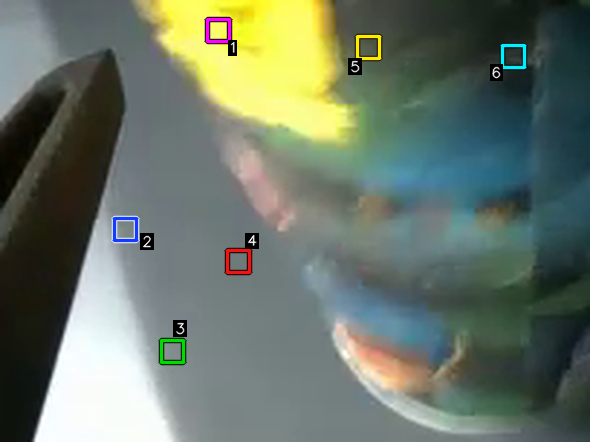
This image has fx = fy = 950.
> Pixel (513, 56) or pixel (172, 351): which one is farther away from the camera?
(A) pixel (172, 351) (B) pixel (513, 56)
(A)
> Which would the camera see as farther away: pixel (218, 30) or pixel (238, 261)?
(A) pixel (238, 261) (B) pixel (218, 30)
(A)
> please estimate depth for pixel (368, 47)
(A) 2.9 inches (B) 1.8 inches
(A)
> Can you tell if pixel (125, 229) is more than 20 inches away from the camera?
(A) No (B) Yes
(A)
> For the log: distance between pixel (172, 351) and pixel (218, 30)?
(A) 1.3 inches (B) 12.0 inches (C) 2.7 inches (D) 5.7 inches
(D)
